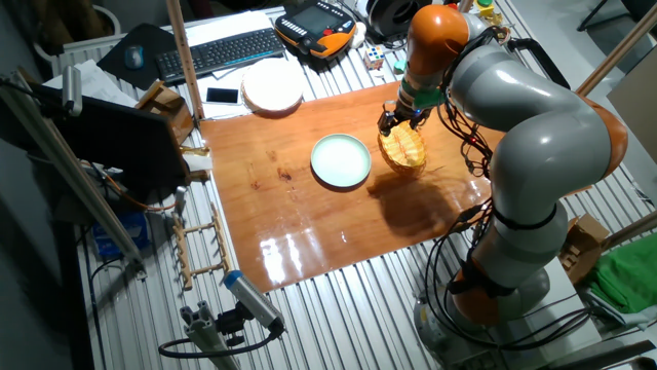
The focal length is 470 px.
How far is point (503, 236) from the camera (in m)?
0.856
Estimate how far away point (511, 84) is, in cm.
81.1
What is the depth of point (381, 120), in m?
1.270
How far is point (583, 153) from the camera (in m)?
0.694
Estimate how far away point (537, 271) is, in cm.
87.6
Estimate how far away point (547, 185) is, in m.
0.707
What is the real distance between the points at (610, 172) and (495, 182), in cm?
17.2
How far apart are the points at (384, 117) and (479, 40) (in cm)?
32.9
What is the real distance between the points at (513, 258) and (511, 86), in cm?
31.1
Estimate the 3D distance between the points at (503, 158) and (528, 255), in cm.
22.3
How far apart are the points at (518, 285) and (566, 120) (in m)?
0.339
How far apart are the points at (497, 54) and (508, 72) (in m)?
0.052
